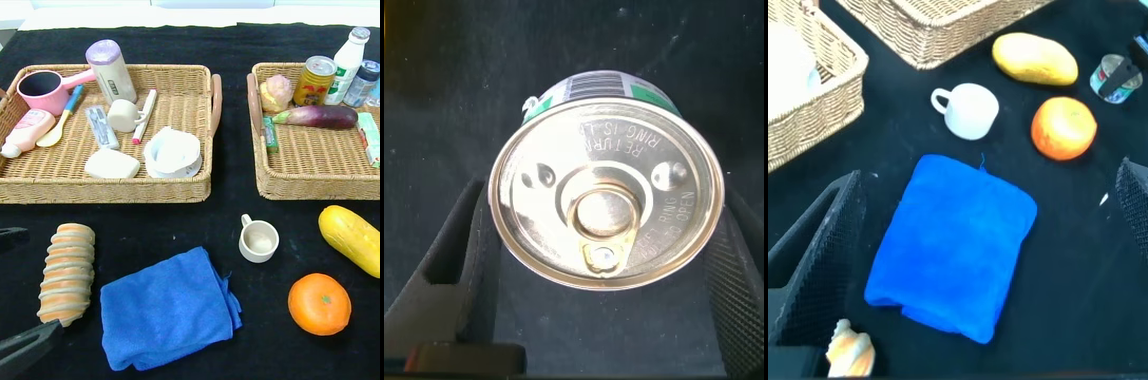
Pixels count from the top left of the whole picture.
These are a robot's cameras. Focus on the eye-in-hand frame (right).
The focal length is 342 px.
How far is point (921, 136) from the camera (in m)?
0.38
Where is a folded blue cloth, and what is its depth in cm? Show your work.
Position in the image: (953, 245)
Edge pixels: (892, 218), (1016, 263)
Apparent span = sqrt((1016 - 892)**2 + (263 - 218)**2) = 132 px
Physical span ~ 11.7 cm
Distance = focal length * physical span / apparent span = 342 * 11.7 / 132 = 30.3 cm
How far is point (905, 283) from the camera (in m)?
0.26
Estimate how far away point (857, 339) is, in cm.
23.9
